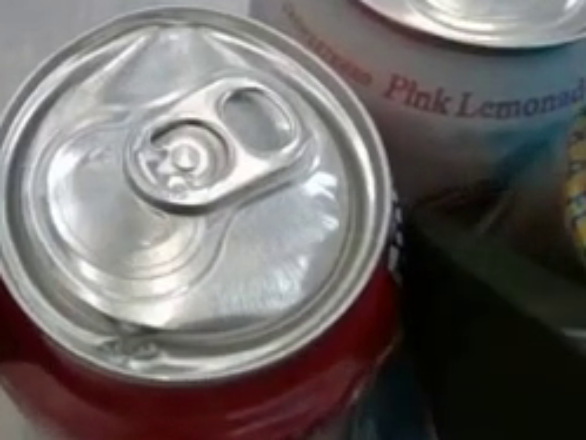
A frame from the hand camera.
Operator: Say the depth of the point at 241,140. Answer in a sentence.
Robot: The point at 241,140 appears at a camera distance of 9.8 centimetres.
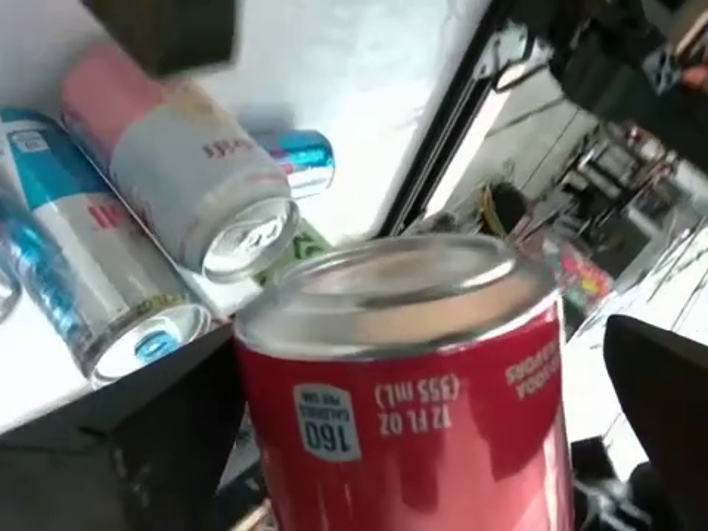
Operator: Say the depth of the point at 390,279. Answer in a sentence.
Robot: The point at 390,279 appears at a camera distance of 9.2 centimetres.
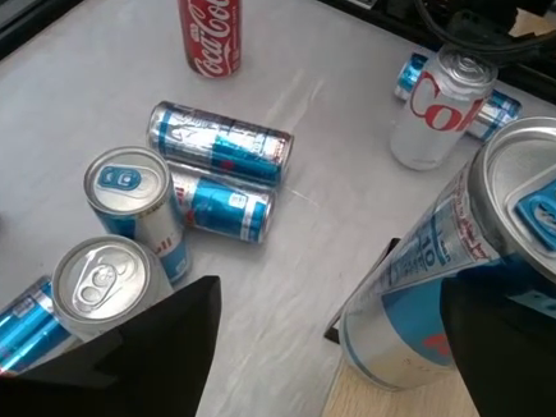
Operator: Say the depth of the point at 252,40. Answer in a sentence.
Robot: The point at 252,40 appears at a camera distance of 52.5 centimetres.
